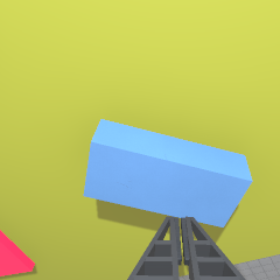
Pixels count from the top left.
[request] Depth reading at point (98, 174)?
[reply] In this image, the depth of point (98, 174) is roughly 5.7 in.
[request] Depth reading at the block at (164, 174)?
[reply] In this image, the depth of the block at (164, 174) is roughly 5.5 in.
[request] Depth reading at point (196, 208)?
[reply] In this image, the depth of point (196, 208) is roughly 5.9 in.
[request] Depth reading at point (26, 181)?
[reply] In this image, the depth of point (26, 181) is roughly 7.2 in.
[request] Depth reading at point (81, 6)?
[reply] In this image, the depth of point (81, 6) is roughly 4.8 in.
